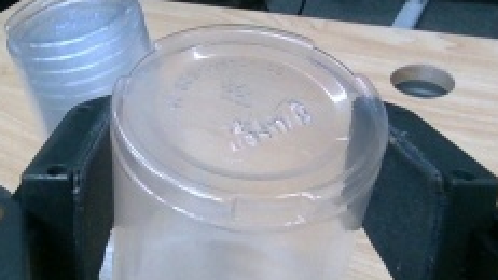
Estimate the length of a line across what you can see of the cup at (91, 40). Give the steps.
True span ≈ 4.7 cm
Endpoints: (22, 75), (142, 15)
Span in pixels = √((142 - 22)² + (75 - 15)²) = 134 px
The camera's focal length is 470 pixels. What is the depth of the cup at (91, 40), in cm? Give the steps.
Depth = focal length · true span / span in pixels = 470 · 4.7 / 134 = 16.5 cm
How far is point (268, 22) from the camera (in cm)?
52.2
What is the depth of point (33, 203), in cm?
7.1
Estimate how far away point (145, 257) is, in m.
0.084
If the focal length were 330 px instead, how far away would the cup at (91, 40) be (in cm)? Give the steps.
Depth = focal length · true span / span in pixels = 330 · 4.7 / 134 = 11.6 cm
